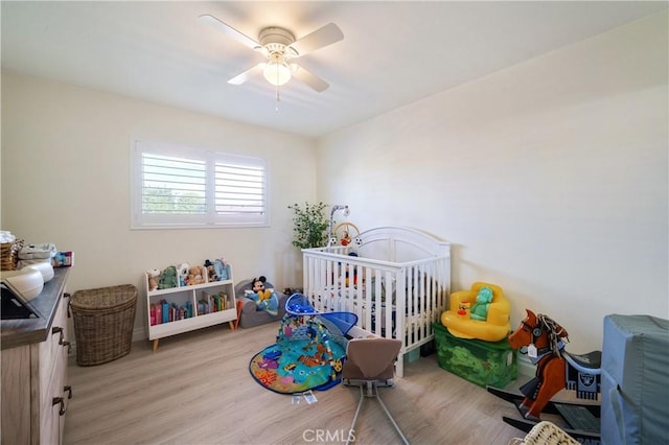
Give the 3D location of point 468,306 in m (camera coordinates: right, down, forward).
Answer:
(1.16, 0.73, 2.29)

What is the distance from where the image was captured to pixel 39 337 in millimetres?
766

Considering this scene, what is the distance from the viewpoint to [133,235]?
2822mm

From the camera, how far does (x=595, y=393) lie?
1.57 m

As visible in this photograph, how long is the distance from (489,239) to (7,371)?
286 cm

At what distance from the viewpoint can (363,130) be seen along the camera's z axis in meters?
3.57

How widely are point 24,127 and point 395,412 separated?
12.5 ft

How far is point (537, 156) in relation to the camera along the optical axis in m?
2.13

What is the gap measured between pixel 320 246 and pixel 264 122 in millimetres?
1876

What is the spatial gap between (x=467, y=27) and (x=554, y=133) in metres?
1.05

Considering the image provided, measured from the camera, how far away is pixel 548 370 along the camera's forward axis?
162 cm

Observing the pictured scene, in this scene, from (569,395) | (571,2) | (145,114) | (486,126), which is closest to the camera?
(571,2)

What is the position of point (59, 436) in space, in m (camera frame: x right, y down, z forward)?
(-1.35, 1.04, 1.30)

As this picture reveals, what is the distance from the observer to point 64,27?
1.75 meters

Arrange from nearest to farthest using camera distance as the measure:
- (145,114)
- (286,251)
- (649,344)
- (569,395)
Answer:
(649,344) < (569,395) < (145,114) < (286,251)

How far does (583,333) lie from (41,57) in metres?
4.63

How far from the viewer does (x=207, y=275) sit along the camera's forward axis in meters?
3.07

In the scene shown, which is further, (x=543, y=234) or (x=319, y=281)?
(x=319, y=281)

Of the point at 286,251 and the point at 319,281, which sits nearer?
the point at 319,281

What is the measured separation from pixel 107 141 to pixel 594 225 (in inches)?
169

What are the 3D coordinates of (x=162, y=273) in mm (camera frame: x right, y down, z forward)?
(-1860, 548, 2875)

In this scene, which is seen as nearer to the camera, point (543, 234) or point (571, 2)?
point (571, 2)

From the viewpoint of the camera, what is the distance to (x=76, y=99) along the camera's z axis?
2531mm
